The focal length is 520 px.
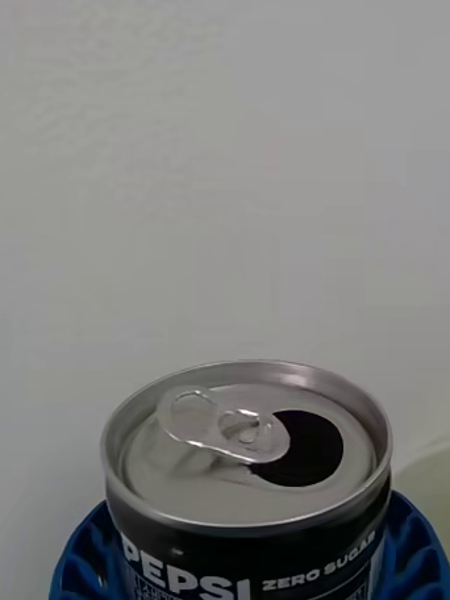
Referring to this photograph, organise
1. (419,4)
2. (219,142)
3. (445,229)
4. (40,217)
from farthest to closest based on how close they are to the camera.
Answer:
(445,229) → (419,4) → (219,142) → (40,217)

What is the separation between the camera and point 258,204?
21.2cm

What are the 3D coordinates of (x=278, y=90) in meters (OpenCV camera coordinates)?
(0.021, -0.084, 0.208)

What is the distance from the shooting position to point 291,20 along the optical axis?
206 mm

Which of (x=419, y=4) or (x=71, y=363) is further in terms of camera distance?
(x=419, y=4)

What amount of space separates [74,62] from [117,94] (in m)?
0.02

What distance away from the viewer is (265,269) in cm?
21.7

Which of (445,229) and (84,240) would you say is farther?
(445,229)

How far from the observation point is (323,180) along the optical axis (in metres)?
0.22

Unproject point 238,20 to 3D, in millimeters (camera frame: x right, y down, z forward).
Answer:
(5, -105, 198)

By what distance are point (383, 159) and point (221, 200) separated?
0.08m

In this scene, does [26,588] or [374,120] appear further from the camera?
[374,120]

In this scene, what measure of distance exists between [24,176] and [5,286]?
0.119ft

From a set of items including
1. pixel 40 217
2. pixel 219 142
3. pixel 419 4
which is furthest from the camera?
pixel 419 4

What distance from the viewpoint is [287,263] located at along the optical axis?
0.22 metres

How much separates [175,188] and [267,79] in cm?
5.8

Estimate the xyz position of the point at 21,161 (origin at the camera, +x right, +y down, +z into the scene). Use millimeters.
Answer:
(-66, -45, 173)

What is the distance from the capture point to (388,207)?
9.54 inches

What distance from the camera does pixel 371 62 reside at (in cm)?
22.4

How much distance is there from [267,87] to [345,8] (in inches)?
1.98

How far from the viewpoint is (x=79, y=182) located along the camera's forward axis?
0.18m

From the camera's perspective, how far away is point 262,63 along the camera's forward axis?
0.20 m

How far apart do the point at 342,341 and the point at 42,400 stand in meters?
0.14
